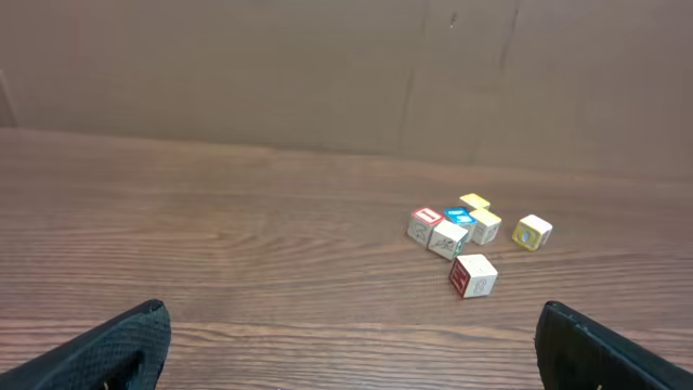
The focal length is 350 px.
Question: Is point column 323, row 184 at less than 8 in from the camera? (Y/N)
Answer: N

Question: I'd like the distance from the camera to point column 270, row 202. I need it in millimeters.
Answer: approx. 458 mm

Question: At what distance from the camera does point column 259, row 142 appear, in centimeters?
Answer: approx. 61.2 cm

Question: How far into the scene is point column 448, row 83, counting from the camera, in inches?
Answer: approx. 22.9 in

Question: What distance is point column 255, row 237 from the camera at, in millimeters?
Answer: approx. 389 mm

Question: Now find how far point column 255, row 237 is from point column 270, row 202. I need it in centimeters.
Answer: approx. 7.8 cm

